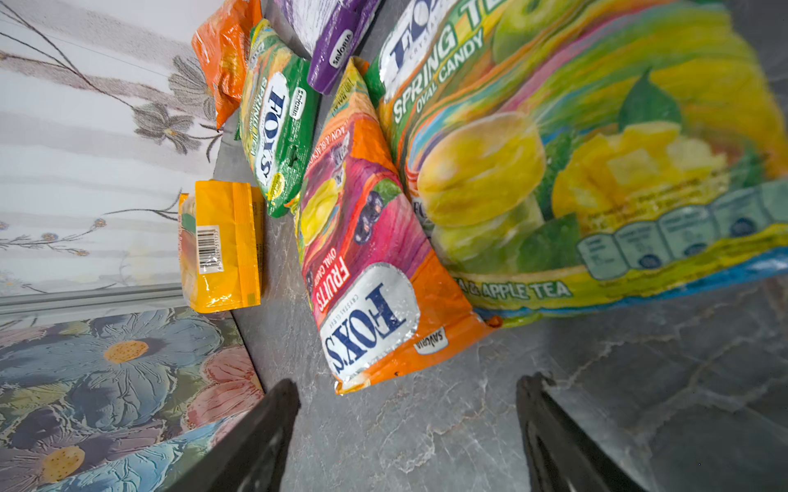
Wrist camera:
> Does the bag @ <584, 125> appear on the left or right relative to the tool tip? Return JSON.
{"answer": "right"}
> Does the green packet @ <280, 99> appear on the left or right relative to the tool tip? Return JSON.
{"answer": "left"}
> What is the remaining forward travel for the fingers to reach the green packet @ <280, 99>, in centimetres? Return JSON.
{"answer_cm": 19.8}
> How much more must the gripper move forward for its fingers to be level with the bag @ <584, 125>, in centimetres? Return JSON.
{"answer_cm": 1.2}
